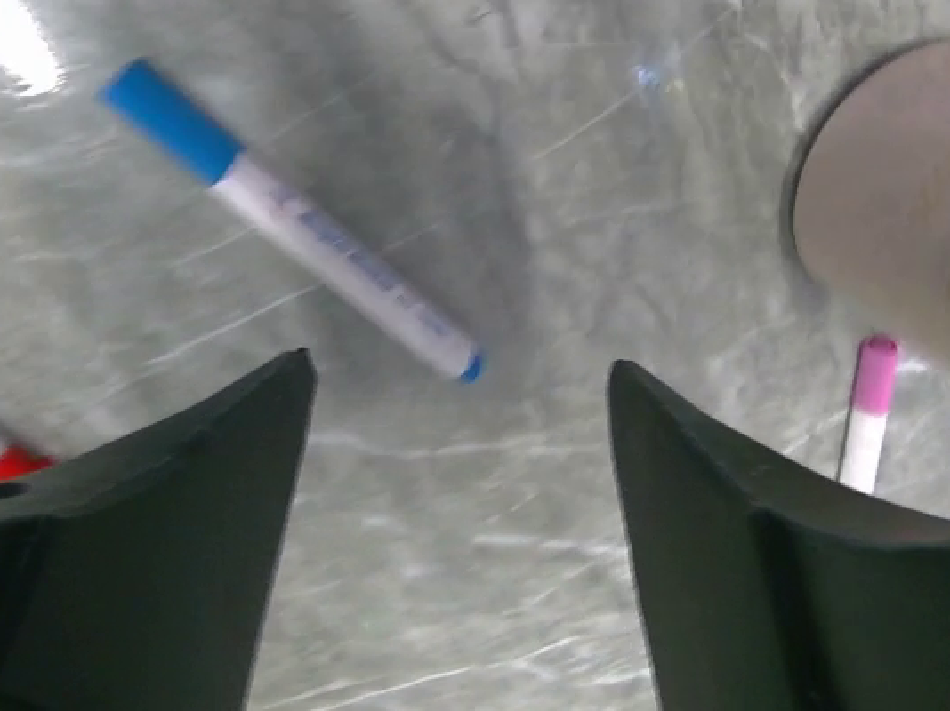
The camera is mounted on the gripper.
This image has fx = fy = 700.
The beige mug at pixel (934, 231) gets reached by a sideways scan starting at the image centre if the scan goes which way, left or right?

Right.

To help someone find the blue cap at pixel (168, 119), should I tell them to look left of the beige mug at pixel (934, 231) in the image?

Yes.

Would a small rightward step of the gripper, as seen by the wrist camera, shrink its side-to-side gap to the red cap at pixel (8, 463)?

No.

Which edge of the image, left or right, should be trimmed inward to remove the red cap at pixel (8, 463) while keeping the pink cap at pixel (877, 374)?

Left.

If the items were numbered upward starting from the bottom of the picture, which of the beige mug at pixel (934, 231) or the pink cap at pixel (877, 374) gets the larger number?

The beige mug.

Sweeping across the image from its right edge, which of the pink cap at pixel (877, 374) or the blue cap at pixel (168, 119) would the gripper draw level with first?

The pink cap.

